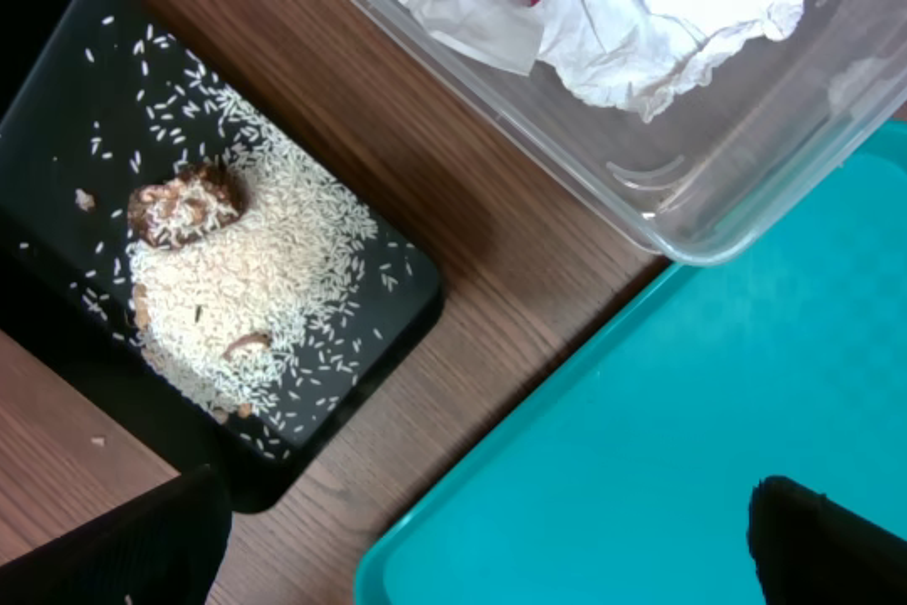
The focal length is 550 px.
Query: How much should the claw move across and up or down to aim at the black tray at pixel (26, 143) (cm)? Roughly is fine.
Result: Lining up the fingers on the black tray at pixel (26, 143) means moving them 27 centimetres to the left and 2 centimetres up.
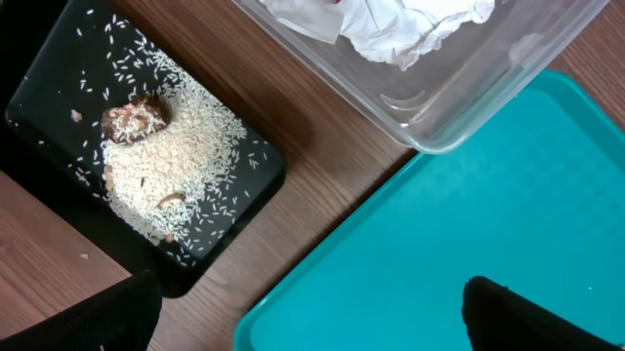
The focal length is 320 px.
Query: How much should the claw move across and up or down to aim at the black tray at pixel (42, 86) (cm)? Roughly is fine.
Result: Lining up the fingers on the black tray at pixel (42, 86) means moving them 27 centimetres to the left and 2 centimetres up.
